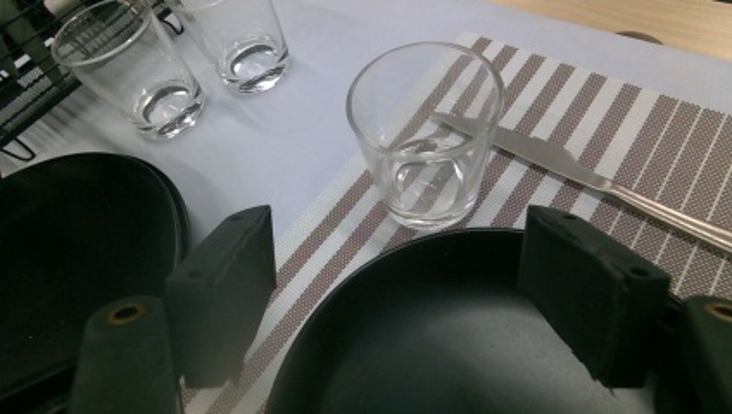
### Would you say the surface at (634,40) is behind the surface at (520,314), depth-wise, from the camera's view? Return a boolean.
True

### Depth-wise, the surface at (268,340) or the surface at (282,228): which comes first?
surface at (268,340)

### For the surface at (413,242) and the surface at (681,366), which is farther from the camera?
surface at (413,242)

